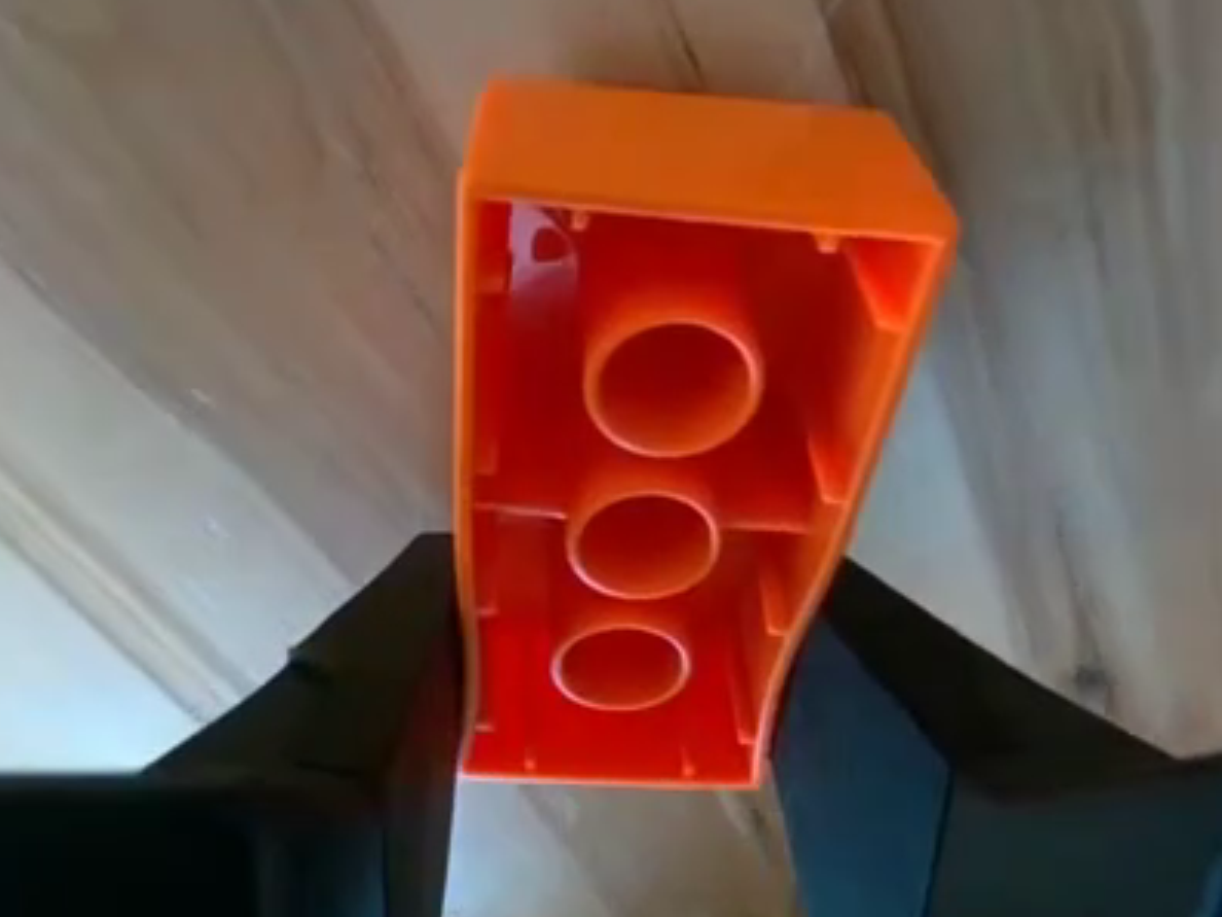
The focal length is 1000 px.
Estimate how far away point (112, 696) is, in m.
0.132
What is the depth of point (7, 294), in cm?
9.7
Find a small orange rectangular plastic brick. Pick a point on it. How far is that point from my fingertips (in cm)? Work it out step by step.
Where the fingertips would meet: pixel (612, 585), depth ≈ 11.0 cm
Small orange rectangular plastic brick: pixel (763, 214), depth ≈ 6.6 cm
Forward = object depth - fingertip depth = 6.6 - 11.0 = -4.4 cm
Right of the fingertips ≈ 0.6 cm
Down from the fingertips ≈ -3.2 cm
Straight-line distance = sqrt(forward^2 + right^2 + down^2) = sqrt((-4.4)^2 + 0.6^2 + (-3.2)^2) = 5.5 cm
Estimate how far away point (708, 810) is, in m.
0.147
